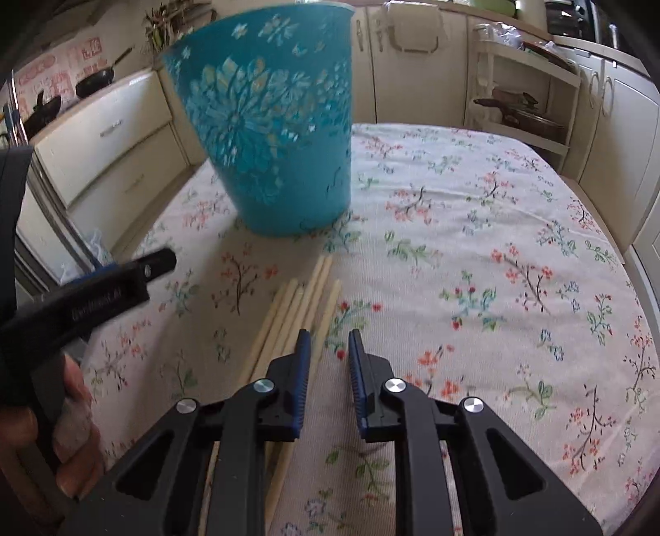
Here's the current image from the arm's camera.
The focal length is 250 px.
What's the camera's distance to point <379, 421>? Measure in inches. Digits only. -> 2.6
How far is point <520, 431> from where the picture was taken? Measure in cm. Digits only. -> 8.0
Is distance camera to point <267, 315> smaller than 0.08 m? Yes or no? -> No.
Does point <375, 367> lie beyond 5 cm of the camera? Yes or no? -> Yes.
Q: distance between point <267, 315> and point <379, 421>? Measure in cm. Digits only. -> 9.7
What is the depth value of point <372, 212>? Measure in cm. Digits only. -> 19.5
